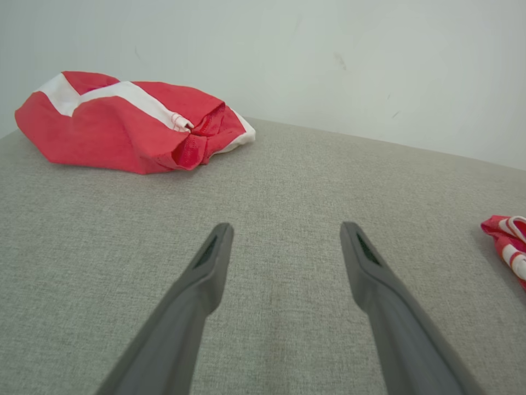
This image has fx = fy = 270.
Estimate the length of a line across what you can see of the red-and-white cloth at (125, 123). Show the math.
True size ≈ 24.7 cm
Edges: (16, 110), (253, 140)
Apparent size = √((253 - 16)² + (140 - 110)²) = 239 px
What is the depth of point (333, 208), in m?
0.247
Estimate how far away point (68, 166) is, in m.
0.242
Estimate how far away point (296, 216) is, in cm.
23.1
